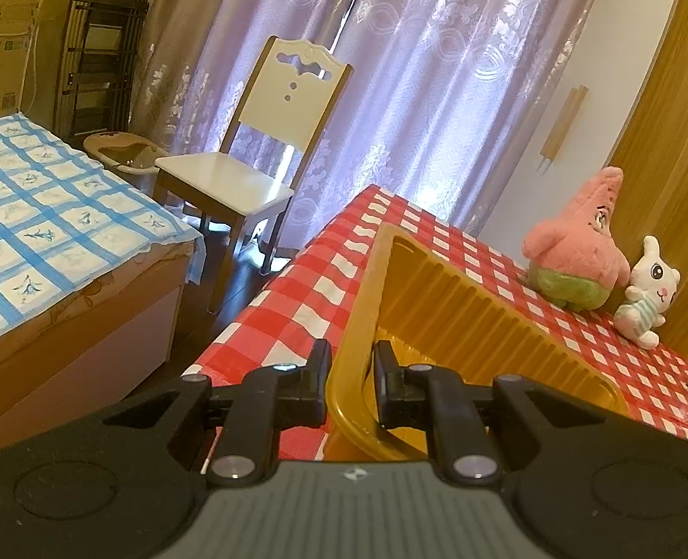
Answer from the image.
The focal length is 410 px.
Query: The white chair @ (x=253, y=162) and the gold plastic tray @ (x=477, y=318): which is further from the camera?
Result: white chair
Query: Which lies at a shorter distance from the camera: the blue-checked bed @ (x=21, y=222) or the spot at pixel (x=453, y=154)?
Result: blue-checked bed @ (x=21, y=222)
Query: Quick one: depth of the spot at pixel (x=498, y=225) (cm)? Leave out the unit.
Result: 130
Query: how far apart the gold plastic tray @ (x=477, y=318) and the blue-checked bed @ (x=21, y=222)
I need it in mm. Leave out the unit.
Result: 789
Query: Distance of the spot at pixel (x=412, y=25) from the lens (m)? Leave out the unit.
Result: 1.29
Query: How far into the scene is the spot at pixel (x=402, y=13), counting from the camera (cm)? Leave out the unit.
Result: 129
